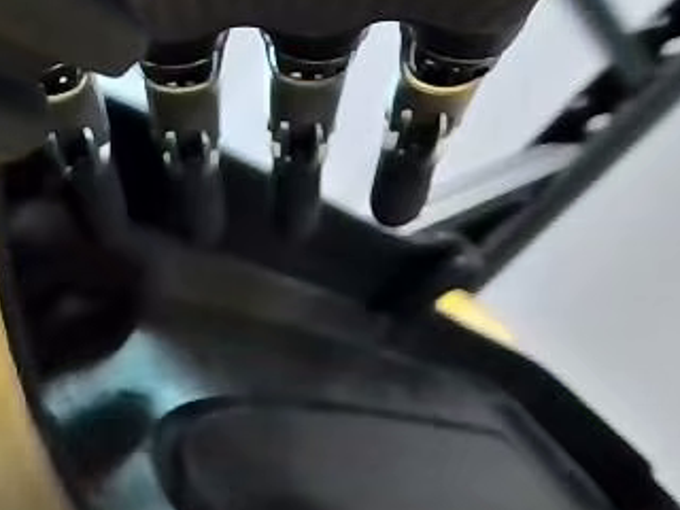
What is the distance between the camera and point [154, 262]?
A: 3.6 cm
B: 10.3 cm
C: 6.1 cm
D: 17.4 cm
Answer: D
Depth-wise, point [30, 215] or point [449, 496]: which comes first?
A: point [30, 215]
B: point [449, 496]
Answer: A
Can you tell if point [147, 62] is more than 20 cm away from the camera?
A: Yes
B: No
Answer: B
